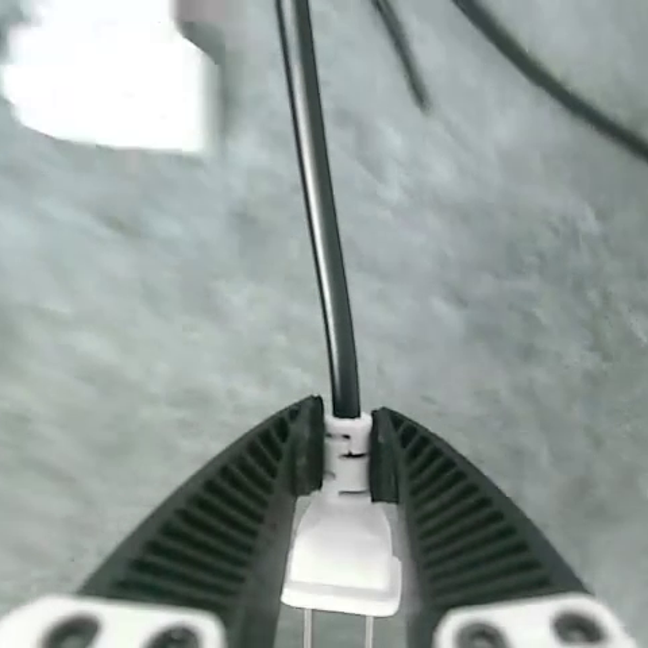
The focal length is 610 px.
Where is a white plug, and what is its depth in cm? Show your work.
Pixel: (343, 547)
Opposite edges: (339, 611), (367, 415)
Size in pixels = √((367 − 339)² + (611 − 415)²) = 198 px
Actual size ≈ 4.2 cm
Depth = focal length × actual size ÷ size in pixels = 610 × 4.2 ÷ 198 = 12.9 cm
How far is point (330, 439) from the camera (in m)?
0.13
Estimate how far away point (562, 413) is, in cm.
22.9
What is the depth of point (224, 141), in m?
0.20
